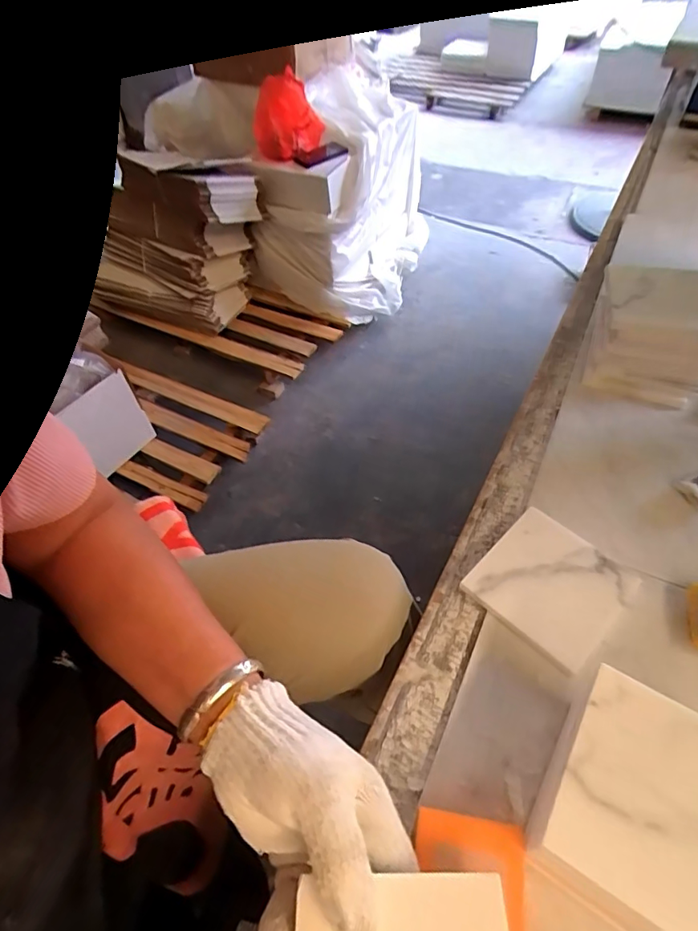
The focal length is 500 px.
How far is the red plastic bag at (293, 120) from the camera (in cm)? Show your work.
Endpoints: (267, 76), (305, 152)
Actual span ~ 24.8 cm
Apparent span = sqrt((305 - 267)**2 + (152 - 76)**2) = 85 px
Distance = focal length * actual span / apparent span = 500 * 24.8 / 85 = 145.9 cm
